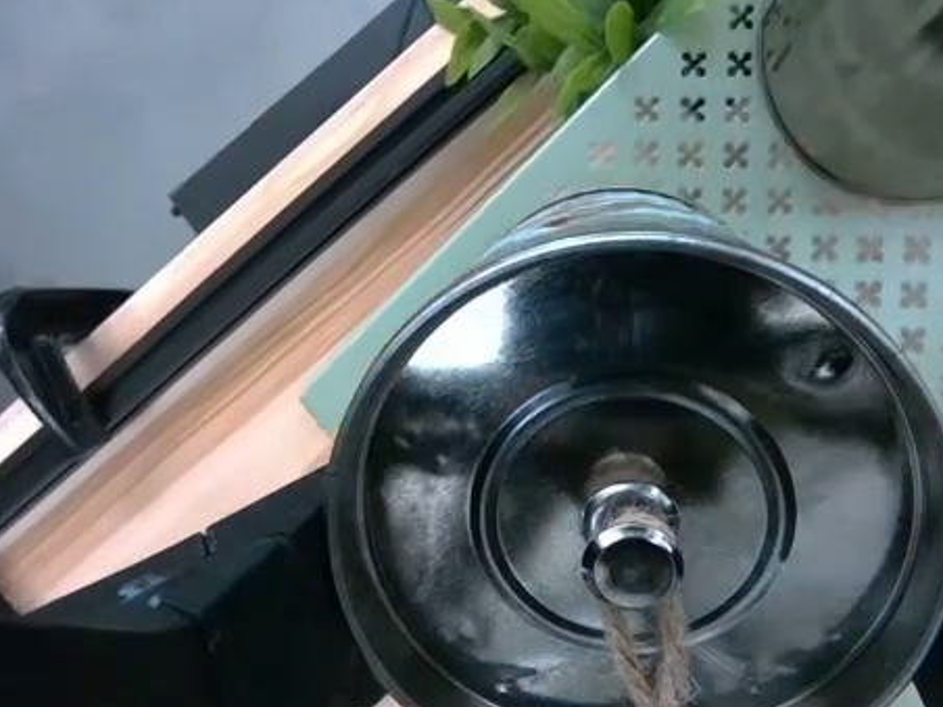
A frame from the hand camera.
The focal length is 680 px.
Right now, the shiny silver cup near <637, 497> is 1.3 inches from the gripper tips.
